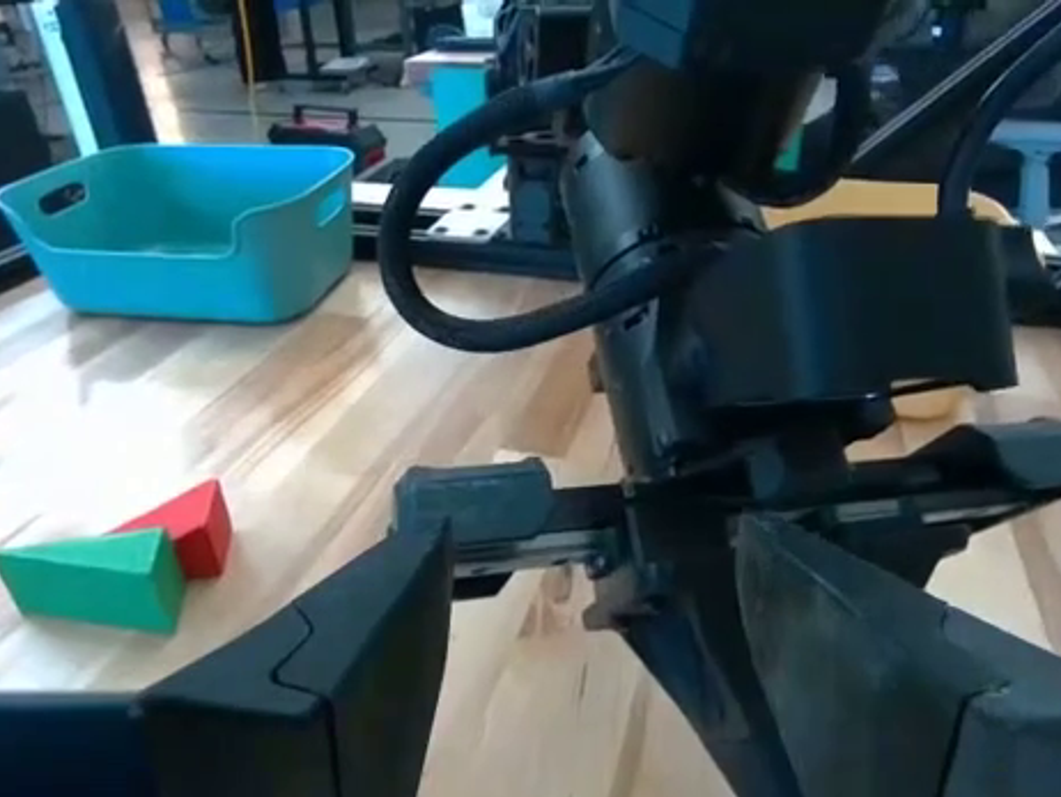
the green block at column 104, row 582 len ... 6 cm
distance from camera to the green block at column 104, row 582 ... 26 cm
